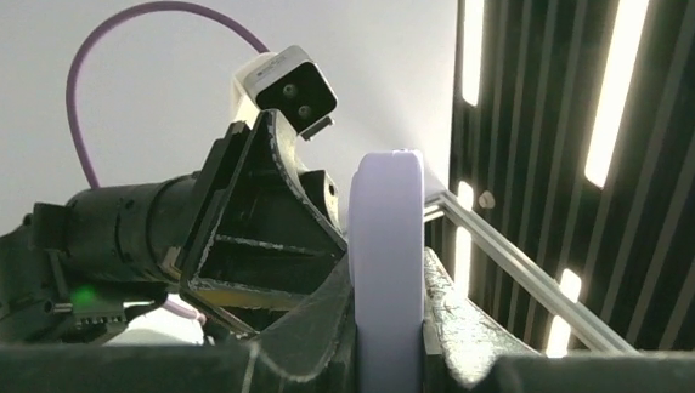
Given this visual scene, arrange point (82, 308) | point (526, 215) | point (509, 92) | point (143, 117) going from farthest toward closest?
point (526, 215), point (509, 92), point (143, 117), point (82, 308)

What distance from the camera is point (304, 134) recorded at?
1.113ft

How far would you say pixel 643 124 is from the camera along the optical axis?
1.940 metres

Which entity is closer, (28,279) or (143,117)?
(28,279)

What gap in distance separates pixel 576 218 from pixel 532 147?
0.414 m

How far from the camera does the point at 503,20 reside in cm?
246.7

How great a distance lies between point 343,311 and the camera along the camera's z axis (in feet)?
0.313

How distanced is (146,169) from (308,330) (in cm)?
71.5

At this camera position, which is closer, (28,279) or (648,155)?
(28,279)

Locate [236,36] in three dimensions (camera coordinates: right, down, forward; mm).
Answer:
(-143, -210, 699)

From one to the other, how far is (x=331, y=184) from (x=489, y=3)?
2513 millimetres

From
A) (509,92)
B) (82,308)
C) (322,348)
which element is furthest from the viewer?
(509,92)

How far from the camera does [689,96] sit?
1.702 m

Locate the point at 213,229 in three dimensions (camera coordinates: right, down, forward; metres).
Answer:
(-0.060, 0.015, 0.245)

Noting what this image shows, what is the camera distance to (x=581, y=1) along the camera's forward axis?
1925 mm

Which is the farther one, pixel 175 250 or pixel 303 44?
pixel 303 44

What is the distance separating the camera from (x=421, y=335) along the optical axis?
9.1cm

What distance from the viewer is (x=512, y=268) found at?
85.7cm

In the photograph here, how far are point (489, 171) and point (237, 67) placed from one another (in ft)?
8.018

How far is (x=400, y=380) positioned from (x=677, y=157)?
2161 millimetres

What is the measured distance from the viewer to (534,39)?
230.0 cm

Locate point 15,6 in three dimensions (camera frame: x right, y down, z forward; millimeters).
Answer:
(-357, -206, 596)

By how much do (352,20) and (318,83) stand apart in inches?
18.63
